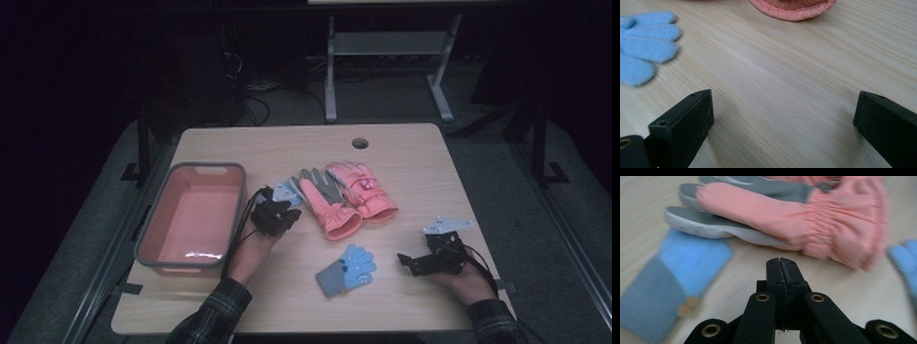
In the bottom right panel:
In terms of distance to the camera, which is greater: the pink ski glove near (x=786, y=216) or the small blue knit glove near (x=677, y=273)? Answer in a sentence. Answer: Depth comparison of the pink ski glove near (x=786, y=216) and the small blue knit glove near (x=677, y=273): the farther is the small blue knit glove.
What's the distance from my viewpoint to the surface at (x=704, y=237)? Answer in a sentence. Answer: Seen from the camera, the surface at (x=704, y=237) lies at a depth of 18.2 centimeters.
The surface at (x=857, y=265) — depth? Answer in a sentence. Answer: In camera coordinates, the surface at (x=857, y=265) has a depth of 13.7 centimeters.
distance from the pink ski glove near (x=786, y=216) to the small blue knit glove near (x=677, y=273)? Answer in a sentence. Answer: The actual distance between the pink ski glove near (x=786, y=216) and the small blue knit glove near (x=677, y=273) is close to 12.2 centimeters.
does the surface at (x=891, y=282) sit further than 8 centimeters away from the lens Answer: yes
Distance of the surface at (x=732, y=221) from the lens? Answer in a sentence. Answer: The distance from the camera to the surface at (x=732, y=221) is 16.0 centimeters.
